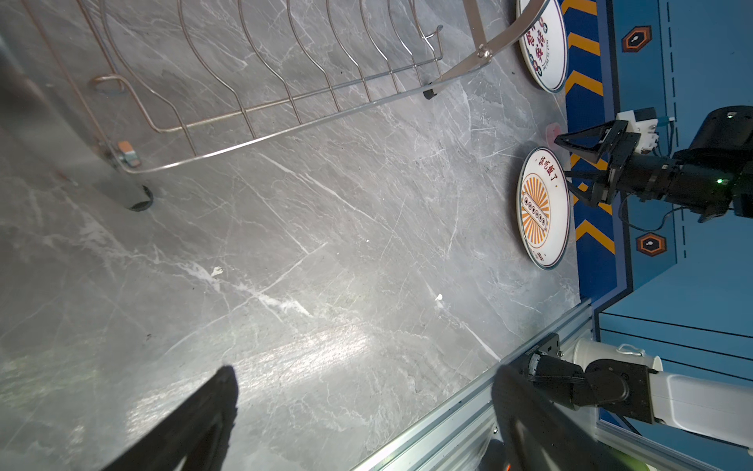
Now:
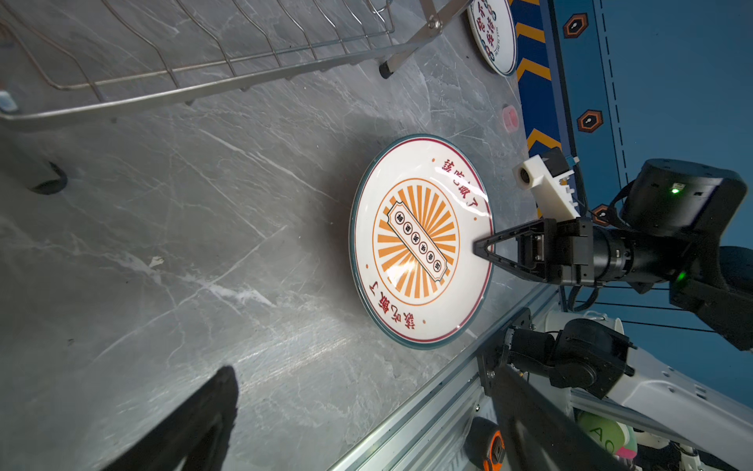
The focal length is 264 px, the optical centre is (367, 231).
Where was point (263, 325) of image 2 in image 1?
[301, 333]
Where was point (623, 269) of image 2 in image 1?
moved
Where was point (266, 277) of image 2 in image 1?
[306, 289]
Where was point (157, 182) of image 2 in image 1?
[221, 201]
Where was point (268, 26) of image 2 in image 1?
[323, 54]
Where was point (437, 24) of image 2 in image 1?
[486, 53]
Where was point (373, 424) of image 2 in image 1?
[392, 434]
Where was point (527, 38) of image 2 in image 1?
[580, 50]
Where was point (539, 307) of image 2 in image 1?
[569, 333]
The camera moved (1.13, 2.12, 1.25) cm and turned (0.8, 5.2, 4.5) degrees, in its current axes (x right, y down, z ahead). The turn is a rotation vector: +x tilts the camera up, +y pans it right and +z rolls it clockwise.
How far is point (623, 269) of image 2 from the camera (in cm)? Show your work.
Same point in image 1: it moved, so can't triangulate
Depth ~ 28.6 cm
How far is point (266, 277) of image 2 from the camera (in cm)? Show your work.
Same point in image 1: (306, 289)
Lens distortion: small
Corrected for the turn = (306, 289) rotated by (-0.8, -5.2, -4.5) degrees = (285, 300)
Parallax in y = 300 - 277 = 23 px
Pixels from centre = 300 - 231 = 69 px
Depth = (focal length * move down - pixels from centre * move ahead) / parallax = (264 * 2.12 - 69 * 1.25) / 23 = (559.68 - 86.25) / 23 = 473.43 / 23 = 20.6 cm
